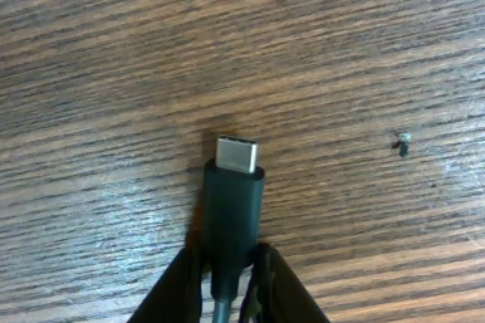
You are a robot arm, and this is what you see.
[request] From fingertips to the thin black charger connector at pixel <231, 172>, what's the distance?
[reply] Around 2.5 cm, I'd say.
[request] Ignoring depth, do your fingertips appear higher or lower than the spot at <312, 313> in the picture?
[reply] The fingertips are higher in the picture.
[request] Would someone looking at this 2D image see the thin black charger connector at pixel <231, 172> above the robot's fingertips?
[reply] Yes.
